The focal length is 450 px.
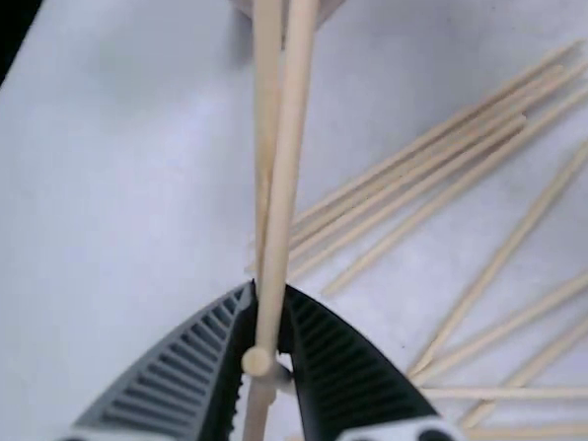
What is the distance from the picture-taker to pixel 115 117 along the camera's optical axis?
282 mm

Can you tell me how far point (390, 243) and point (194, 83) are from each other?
0.14 m

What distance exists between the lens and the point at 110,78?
0.923 feet

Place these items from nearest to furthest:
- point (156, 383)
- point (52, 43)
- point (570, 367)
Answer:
1. point (156, 383)
2. point (570, 367)
3. point (52, 43)

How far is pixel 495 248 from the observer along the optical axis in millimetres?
214

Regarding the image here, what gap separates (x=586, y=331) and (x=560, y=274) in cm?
2.8

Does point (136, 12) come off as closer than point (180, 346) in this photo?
No

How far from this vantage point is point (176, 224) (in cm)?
27.2

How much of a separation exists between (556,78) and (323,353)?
175mm

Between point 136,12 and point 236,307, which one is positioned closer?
point 236,307

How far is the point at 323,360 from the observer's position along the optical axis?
10.2 centimetres

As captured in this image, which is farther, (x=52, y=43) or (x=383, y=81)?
(x=52, y=43)

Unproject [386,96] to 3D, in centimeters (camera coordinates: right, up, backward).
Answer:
(4.6, 6.1, -22.2)

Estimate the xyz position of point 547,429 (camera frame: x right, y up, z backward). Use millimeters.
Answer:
(118, -98, -215)

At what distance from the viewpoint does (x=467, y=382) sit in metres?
0.22

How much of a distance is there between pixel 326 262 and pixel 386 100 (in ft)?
0.29

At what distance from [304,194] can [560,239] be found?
0.399 ft

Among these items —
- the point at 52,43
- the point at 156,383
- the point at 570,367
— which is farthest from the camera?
the point at 52,43

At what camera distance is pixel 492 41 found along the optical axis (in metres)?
0.21

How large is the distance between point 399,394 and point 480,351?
0.14 metres

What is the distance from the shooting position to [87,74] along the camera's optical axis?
0.29 m

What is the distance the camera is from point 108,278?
29.2 cm

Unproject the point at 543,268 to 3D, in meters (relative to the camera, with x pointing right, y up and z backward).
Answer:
(0.112, -0.022, -0.207)
